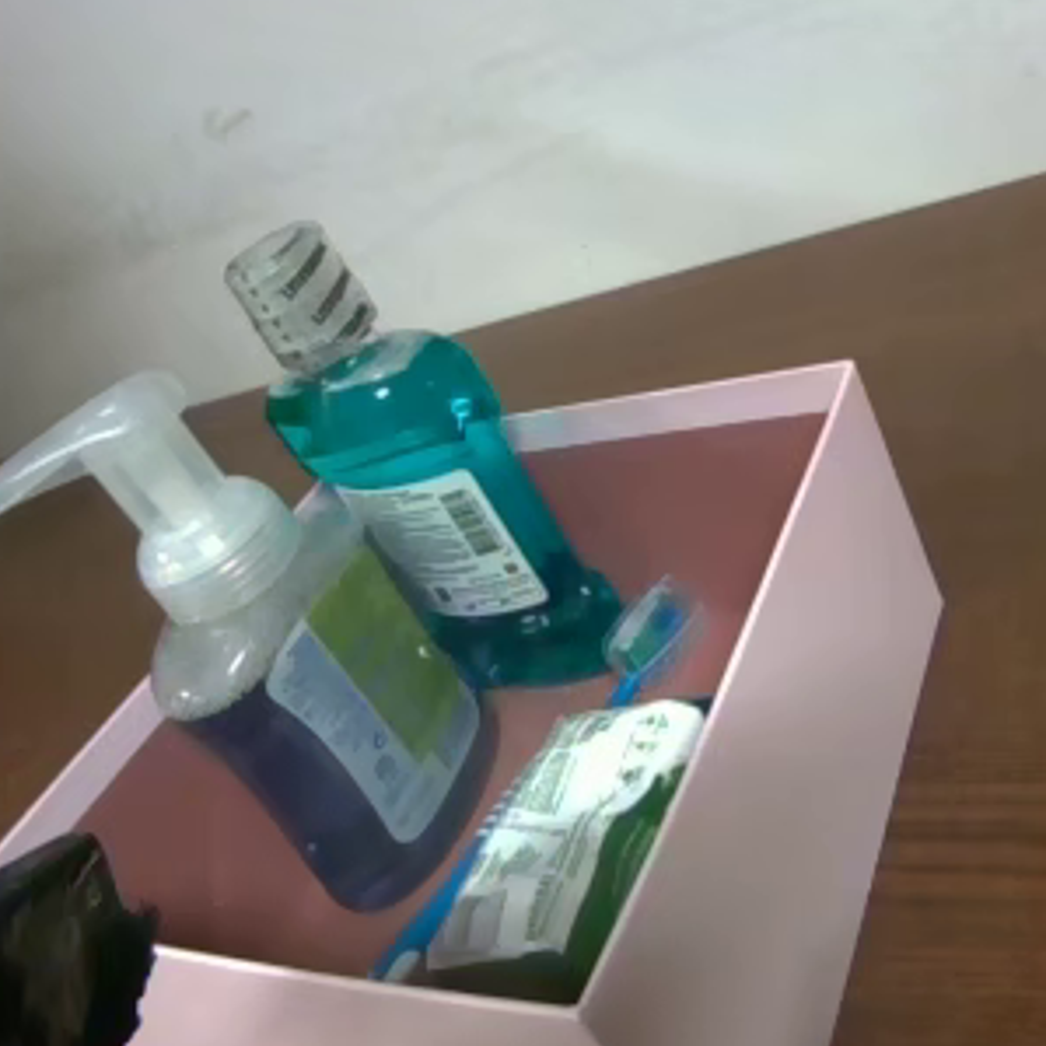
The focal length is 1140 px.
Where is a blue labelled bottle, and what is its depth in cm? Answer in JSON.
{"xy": [383, 411], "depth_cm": 33.4}
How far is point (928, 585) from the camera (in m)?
0.348
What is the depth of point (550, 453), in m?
0.368
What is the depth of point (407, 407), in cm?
33.3
